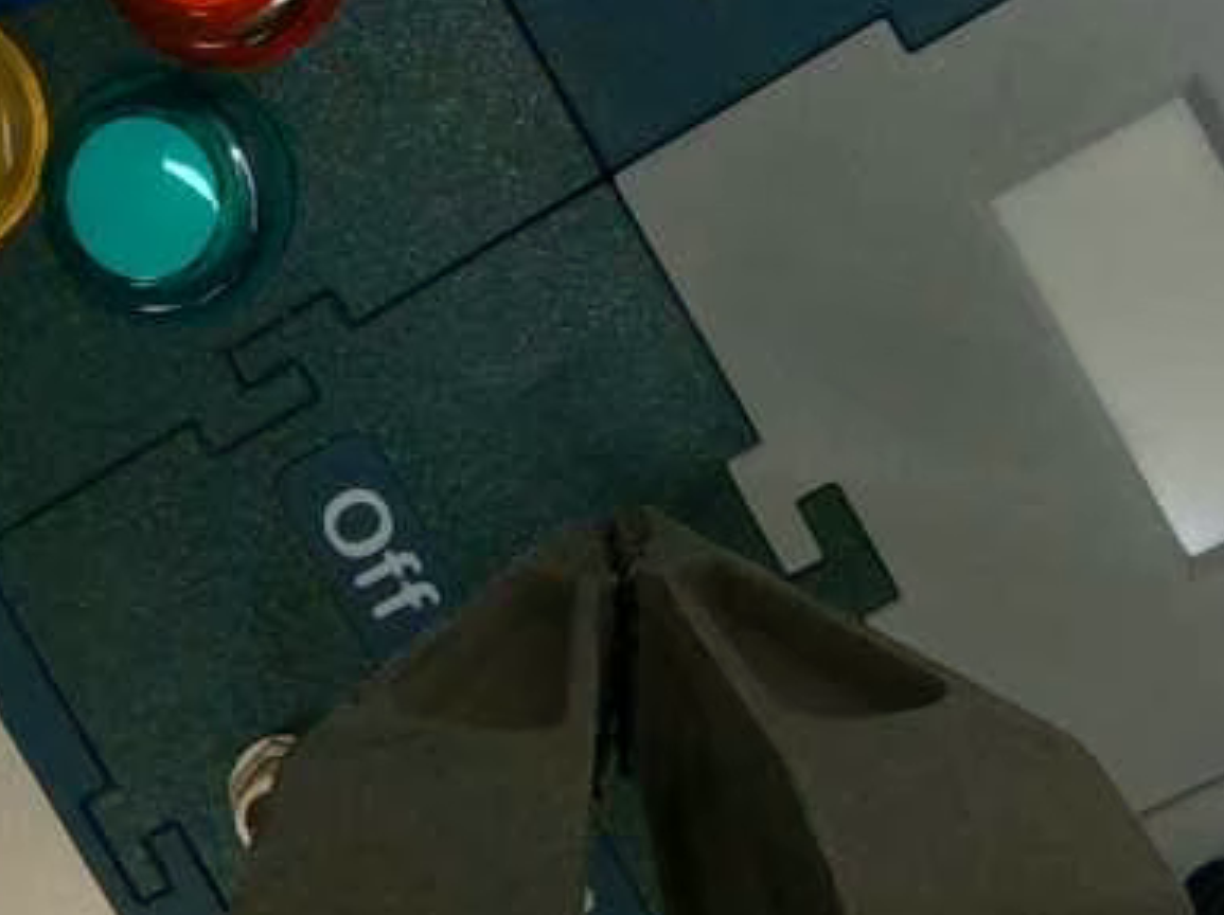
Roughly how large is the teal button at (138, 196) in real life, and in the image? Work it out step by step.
Actual span ≈ 2.0 cm
Endpoints: (77, 156), (215, 246)
Span in the image = √((215 − 77)² + (246 − 156)²) = 165 px
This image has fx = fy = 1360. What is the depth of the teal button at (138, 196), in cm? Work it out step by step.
Distance = focal length × actual span ÷ span in the image = 1360 × 2.0 ÷ 165 = 16.5 cm
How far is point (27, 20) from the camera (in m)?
0.17
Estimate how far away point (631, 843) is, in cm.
17.4
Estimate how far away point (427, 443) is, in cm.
17.1
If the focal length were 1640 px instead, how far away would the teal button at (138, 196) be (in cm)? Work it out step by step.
Distance = focal length × actual span ÷ span in the image = 1640 × 2.0 ÷ 165 = 19.9 cm
